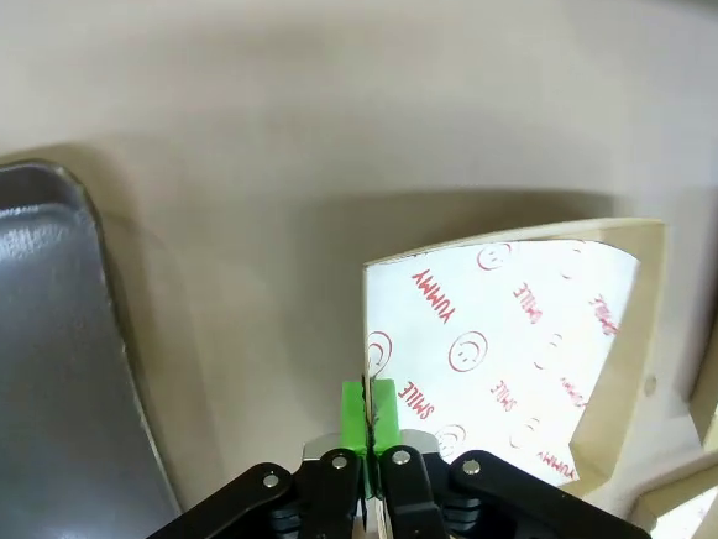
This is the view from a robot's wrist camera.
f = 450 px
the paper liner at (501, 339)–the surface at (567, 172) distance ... 2.9 inches
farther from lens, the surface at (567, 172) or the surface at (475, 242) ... The surface at (567, 172)
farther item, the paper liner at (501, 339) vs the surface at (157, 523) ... The surface at (157, 523)
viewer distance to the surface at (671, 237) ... 7.0 inches
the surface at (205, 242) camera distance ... 6.5 inches
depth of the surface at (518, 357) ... 6.7 inches
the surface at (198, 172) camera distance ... 6.2 inches
